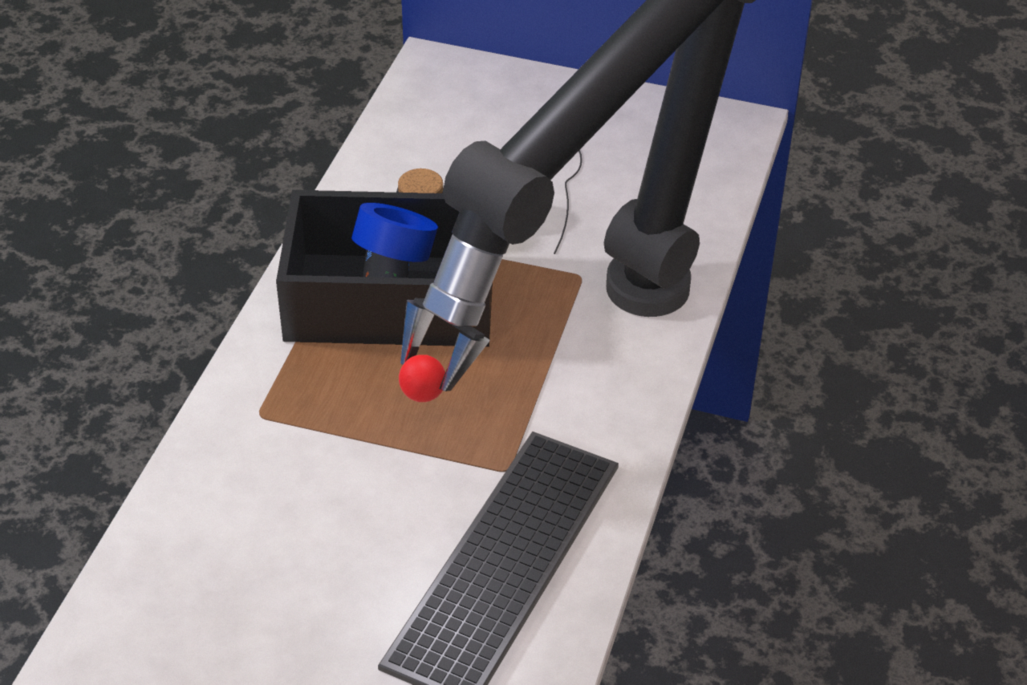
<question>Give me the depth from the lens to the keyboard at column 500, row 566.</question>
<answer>Depth: 2.3 m.</answer>
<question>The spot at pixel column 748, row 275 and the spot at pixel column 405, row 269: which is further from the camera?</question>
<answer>I think the spot at pixel column 748, row 275.</answer>
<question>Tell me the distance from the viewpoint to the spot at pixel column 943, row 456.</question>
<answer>I'd say 3.5 m.</answer>
